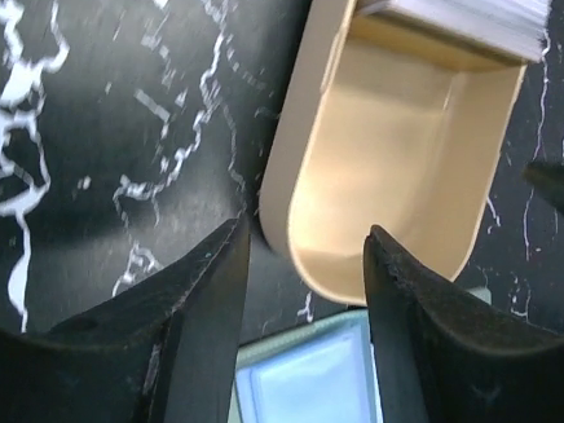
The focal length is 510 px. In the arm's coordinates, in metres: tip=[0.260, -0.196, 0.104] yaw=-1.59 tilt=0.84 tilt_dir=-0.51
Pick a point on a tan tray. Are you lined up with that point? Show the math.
Tan tray: at (395, 111)
Spot straight below the gripper: (214, 184)
Offset right in the image ≈ 0.094 m
Offset up in the image ≈ 0.032 m
Image right, in the arm's axes = (cos(yaw), sin(yaw)) = (cos(-1.59), sin(-1.59)) = (-0.019, -1.000)
Image up, in the arm's axes = (-sin(yaw), cos(yaw)) = (1.000, -0.019)
Move = offset right · image right + offset up · image up = 0.094 · (-0.019, -1.000) + 0.032 · (1.000, -0.019) = (0.030, -0.095) m
Goal = tip + move = (0.260, -0.196) + (0.030, -0.095) = (0.290, -0.291) m
Distance to move = √(0.030² + (-0.095)²) = 0.100 m
Lined up (within 0.02 m)? 0.100 ≥ 0.02, so no
